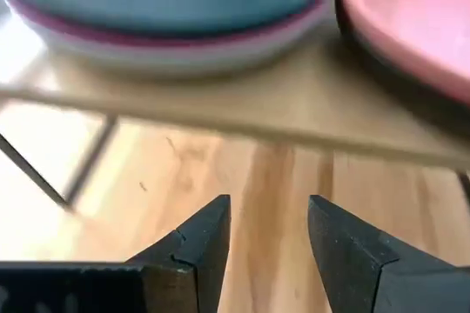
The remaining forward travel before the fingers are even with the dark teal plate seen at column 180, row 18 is 3.7 cm.
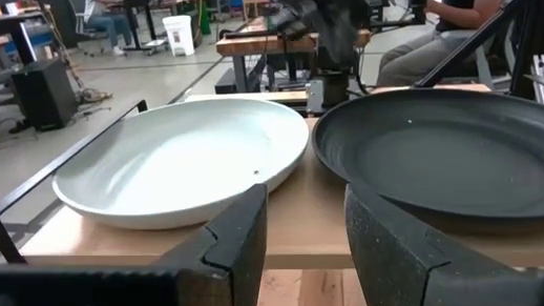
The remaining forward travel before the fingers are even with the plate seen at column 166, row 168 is 17.5 cm.
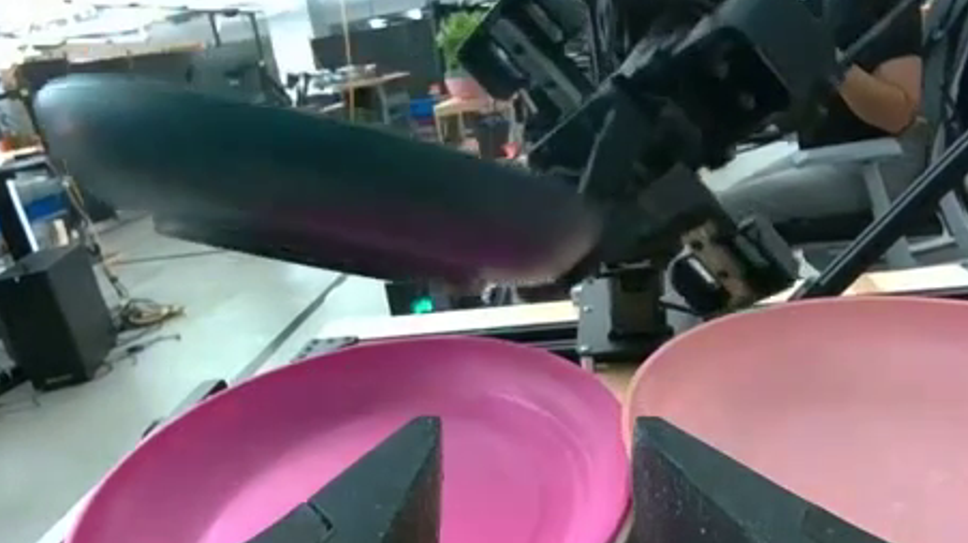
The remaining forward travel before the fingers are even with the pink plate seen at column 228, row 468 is 15.6 cm.
